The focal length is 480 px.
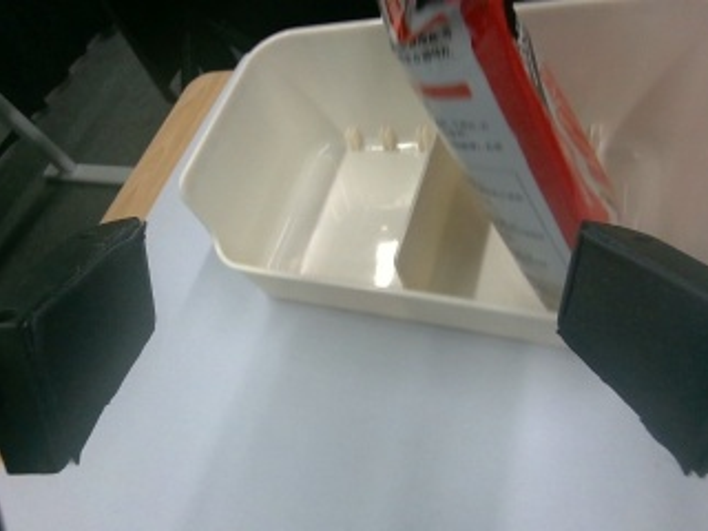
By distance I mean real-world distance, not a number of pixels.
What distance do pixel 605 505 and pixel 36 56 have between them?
2538 mm

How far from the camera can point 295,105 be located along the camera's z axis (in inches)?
12.59

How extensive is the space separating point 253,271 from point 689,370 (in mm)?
209

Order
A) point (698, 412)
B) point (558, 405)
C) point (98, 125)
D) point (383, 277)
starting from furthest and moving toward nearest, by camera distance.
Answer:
1. point (98, 125)
2. point (383, 277)
3. point (558, 405)
4. point (698, 412)

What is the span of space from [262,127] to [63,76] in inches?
93.09

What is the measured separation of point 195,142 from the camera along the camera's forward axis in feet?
1.463

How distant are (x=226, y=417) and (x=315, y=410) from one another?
0.054m

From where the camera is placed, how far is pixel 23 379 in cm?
6.0

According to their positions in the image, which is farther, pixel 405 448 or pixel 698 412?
pixel 405 448

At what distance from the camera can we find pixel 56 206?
1655 mm

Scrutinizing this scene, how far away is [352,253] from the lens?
0.305 meters

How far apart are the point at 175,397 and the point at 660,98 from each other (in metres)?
0.311

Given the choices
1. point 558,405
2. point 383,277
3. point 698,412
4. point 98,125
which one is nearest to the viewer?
point 698,412

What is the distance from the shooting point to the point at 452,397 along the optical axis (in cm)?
24.4

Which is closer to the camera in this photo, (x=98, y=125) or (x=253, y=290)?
(x=253, y=290)

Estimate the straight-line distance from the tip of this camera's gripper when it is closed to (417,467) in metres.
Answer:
0.162

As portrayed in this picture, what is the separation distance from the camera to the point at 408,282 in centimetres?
24.5

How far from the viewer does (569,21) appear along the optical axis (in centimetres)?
23.6

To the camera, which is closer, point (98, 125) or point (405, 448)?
point (405, 448)

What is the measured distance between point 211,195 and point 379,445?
0.528 ft

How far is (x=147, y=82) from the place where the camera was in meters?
1.936

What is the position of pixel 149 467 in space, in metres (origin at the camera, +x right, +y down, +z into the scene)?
(-0.118, 0.117, 0.269)

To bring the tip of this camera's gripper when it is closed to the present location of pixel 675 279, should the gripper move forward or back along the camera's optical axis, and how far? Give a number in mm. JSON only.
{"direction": "back", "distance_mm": 33}

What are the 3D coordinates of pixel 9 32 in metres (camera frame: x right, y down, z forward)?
(-1.415, -0.961, 1.877)

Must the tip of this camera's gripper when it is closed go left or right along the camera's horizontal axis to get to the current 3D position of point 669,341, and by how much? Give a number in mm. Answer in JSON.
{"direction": "right", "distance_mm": 50}

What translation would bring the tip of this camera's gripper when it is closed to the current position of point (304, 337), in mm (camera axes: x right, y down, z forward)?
(-28, 48, 178)

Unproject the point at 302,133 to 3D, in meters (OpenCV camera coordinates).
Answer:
(-0.037, -0.091, 0.332)
